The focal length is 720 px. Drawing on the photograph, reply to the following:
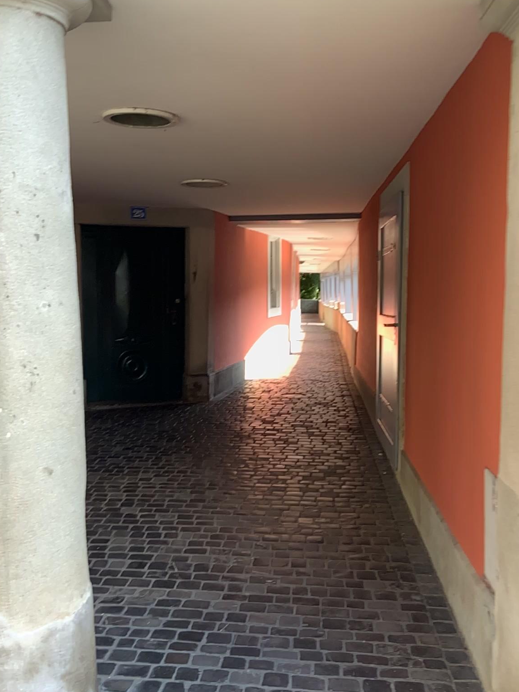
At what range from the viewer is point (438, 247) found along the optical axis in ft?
11.6

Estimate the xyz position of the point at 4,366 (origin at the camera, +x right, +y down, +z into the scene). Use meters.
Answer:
(-0.68, 0.05, 1.90)

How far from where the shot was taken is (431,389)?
369 centimetres

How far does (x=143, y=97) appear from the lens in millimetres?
3228

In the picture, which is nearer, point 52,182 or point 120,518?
point 52,182

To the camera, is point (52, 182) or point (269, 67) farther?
point (269, 67)

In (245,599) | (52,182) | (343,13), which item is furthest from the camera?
(245,599)

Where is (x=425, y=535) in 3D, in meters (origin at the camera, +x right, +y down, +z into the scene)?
(0.84, 0.96, 3.65)

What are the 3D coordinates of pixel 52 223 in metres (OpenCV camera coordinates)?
(-0.56, -0.33, 1.95)

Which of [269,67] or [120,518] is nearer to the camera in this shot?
[269,67]

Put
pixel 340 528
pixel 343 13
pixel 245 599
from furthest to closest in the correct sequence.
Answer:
pixel 340 528 > pixel 245 599 > pixel 343 13

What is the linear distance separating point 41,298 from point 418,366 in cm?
264

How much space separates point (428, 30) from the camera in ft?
7.86

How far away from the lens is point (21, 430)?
1.93 metres

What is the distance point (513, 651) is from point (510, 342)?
33.6 inches

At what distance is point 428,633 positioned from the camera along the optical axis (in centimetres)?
276

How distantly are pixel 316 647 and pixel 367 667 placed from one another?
0.70ft

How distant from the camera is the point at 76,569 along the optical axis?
2071mm

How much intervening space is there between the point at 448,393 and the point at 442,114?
128 cm

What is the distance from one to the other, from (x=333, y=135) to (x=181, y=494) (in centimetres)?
231

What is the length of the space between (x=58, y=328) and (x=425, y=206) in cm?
246

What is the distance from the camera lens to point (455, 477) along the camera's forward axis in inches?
118

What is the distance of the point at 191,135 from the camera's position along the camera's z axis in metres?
4.06
